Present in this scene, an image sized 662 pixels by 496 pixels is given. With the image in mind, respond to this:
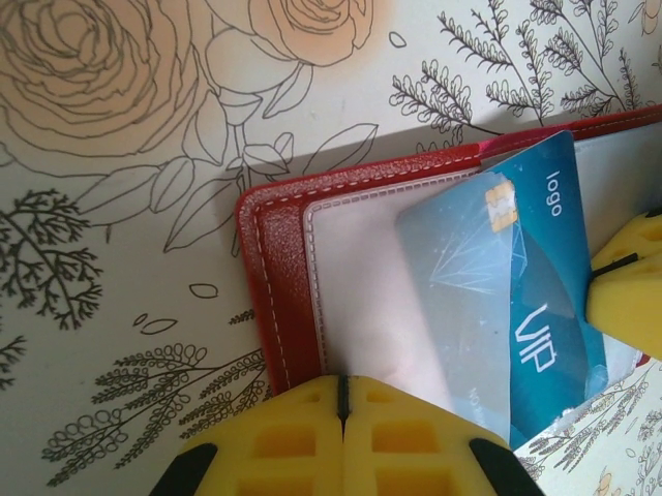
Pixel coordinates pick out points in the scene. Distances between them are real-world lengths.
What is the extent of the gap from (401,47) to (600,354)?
109 mm

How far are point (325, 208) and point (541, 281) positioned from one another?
0.065m

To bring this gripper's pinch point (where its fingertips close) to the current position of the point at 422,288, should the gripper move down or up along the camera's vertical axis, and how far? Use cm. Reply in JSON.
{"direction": "up", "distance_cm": 2.5}

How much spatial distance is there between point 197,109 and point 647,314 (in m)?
0.119

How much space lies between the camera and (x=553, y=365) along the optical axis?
0.380 ft

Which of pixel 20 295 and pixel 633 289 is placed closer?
pixel 20 295

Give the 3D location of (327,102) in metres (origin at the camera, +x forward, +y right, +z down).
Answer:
(0.081, -0.001, -0.029)

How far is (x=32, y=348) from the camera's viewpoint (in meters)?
0.066

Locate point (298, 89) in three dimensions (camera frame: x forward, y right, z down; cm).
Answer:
(7.8, -0.7, -3.1)

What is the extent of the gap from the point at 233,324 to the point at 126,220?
0.029m

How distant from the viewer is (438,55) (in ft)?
0.302

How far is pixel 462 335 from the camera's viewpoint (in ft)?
0.330

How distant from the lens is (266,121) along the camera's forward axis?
0.076m

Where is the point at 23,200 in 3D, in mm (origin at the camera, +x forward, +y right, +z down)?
(61, -48, -7)

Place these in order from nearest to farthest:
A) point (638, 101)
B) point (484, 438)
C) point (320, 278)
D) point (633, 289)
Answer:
point (484, 438) → point (320, 278) → point (633, 289) → point (638, 101)

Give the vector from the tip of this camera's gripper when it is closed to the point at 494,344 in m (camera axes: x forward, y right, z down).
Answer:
(0.012, 0.040, -0.009)

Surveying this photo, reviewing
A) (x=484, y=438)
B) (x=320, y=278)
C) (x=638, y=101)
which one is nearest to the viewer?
(x=484, y=438)

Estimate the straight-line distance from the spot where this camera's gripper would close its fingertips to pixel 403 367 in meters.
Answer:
0.016

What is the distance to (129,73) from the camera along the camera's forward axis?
6.4 cm

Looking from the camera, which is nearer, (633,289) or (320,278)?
(320,278)

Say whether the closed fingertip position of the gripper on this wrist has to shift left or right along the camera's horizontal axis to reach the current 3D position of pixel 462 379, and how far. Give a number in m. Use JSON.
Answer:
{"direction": "right", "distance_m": 0.032}

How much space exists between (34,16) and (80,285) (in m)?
0.041

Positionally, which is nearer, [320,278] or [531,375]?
[320,278]

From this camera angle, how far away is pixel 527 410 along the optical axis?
0.379 feet

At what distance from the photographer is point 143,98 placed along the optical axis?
0.215 ft

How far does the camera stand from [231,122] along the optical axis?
7.3 centimetres
